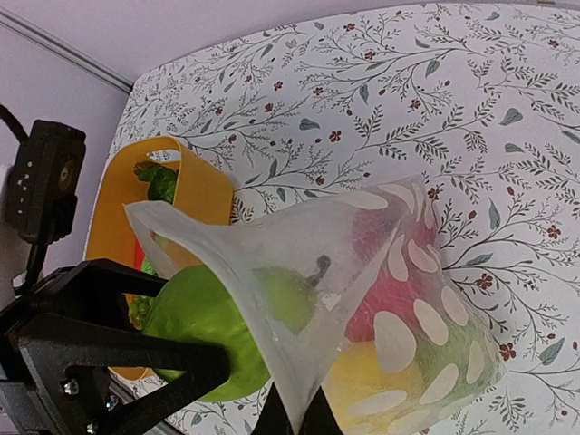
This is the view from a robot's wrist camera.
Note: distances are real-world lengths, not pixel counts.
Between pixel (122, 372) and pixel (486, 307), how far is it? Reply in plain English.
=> roughly 16.6 inches
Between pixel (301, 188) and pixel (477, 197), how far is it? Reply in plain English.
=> roughly 8.2 inches
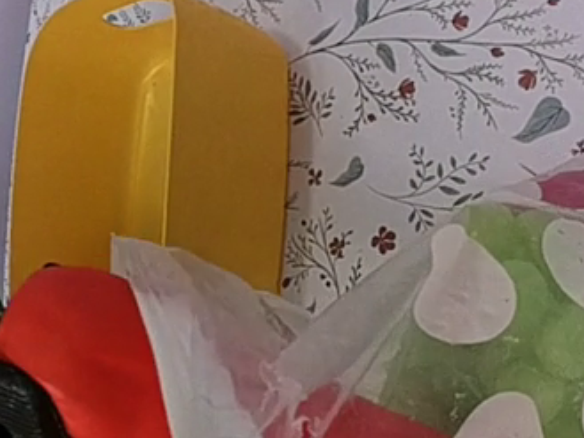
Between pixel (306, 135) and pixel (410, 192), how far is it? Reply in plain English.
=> roughly 3.6 inches
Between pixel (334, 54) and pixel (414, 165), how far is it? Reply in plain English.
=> roughly 3.9 inches
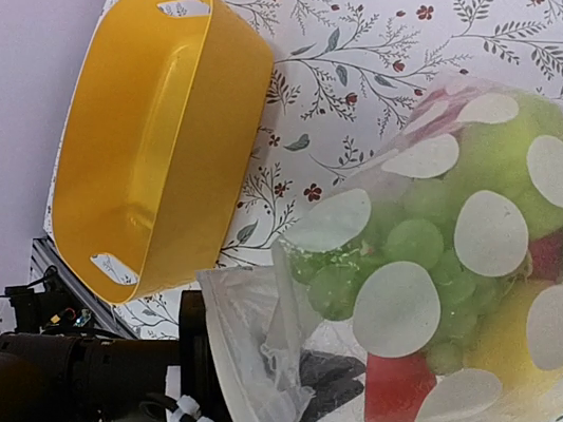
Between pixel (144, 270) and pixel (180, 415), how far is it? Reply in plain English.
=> roughly 6.4 inches
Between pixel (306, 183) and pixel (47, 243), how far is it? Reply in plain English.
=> roughly 25.0 inches
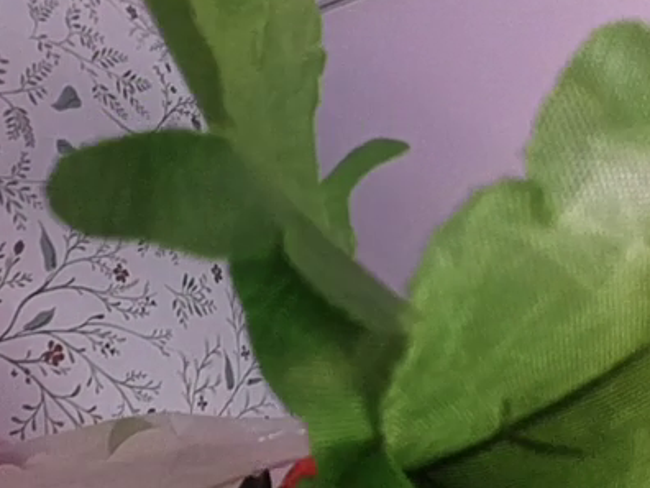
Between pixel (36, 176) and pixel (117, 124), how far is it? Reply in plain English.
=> roughly 4.2 inches
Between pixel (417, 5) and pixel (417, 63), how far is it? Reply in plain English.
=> roughly 3.1 inches
